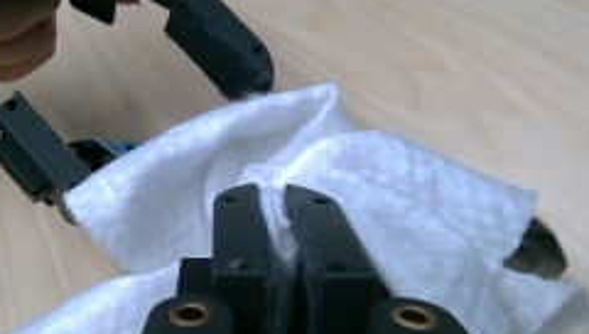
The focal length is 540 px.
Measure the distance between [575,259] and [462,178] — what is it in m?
0.058

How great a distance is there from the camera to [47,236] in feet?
0.705

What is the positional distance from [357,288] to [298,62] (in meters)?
0.195

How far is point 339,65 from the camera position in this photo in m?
0.249

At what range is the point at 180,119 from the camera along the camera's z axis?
249 millimetres

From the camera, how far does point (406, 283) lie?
9.7 cm

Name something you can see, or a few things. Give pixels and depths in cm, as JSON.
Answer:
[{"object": "white wipe", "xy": [384, 200], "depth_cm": 11.2}]

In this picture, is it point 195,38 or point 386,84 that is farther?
point 386,84

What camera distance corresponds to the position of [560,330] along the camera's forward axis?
0.496 ft

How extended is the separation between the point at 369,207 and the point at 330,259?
35mm

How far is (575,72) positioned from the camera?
21.4 centimetres

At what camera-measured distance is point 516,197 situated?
0.424 ft

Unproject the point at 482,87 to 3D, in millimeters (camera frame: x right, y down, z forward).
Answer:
(71, -31, 219)

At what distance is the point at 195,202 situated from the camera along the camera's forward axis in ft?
0.433

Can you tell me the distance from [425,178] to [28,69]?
0.162 metres

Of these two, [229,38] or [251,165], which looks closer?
[251,165]

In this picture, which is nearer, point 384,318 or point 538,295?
point 384,318

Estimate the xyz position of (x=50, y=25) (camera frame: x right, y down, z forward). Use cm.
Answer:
(-9.4, -5.5, 19.6)
